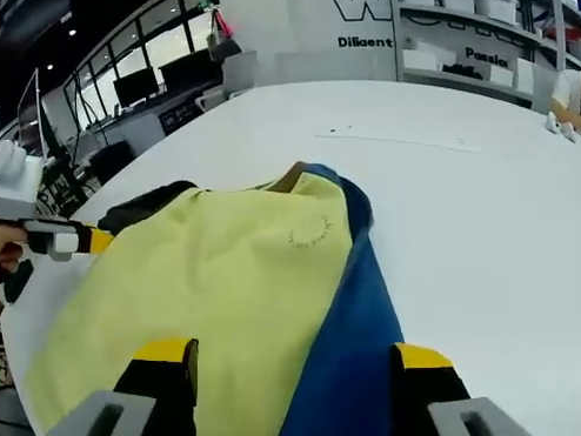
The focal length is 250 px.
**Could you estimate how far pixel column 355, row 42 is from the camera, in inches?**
Depth: 77.0 in.

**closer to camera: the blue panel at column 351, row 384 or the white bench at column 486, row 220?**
The blue panel, it seems.

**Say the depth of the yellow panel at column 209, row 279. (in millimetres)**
197 mm, roughly.

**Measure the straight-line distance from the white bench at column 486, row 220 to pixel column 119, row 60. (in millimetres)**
About 5325 mm apart.

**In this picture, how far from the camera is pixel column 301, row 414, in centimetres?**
Maybe 9.2 cm.

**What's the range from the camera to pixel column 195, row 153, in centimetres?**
Its depth is about 45.1 cm.

